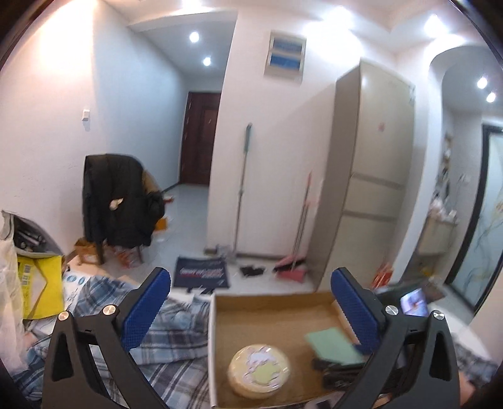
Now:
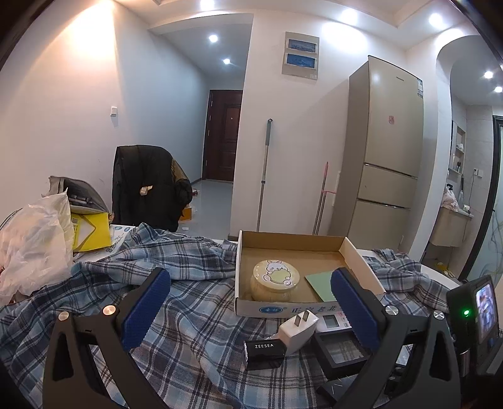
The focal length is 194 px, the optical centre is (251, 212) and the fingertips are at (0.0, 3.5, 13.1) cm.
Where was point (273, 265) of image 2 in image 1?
[256, 356]
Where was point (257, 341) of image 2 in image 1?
out of view
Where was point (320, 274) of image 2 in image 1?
[311, 333]
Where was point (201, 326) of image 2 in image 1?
out of view
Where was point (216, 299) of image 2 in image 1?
[189, 390]
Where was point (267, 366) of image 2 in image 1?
out of view
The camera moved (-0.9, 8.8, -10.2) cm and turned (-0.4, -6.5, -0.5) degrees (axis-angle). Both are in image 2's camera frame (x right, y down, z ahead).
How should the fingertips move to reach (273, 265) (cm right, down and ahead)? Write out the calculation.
Same point in image 1: (256, 356)
Lens distortion: too large to triangulate
Estimated depth ~ 28.2 cm
Right of the camera ~ 3.3 cm
Down from the camera ~ 8.0 cm
From the fingertips = (right, down, depth) - fingertips = (3.3, 8.0, 28.2) - (0.0, 3.5, 13.1) = (3.3, 4.5, 15.1) cm
Between the fingers? no
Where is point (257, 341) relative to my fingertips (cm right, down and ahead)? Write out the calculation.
Same point in image 1: out of view, so can't triangulate
Estimated depth ~ 17.5 cm
Right of the camera ~ 0.7 cm
Down from the camera ~ 14.0 cm
From the fingertips = (right, down, depth) - fingertips = (0.7, 14.0, 17.5) - (0.0, 3.5, 13.1) = (0.7, 10.5, 4.4) cm
Between the fingers? no
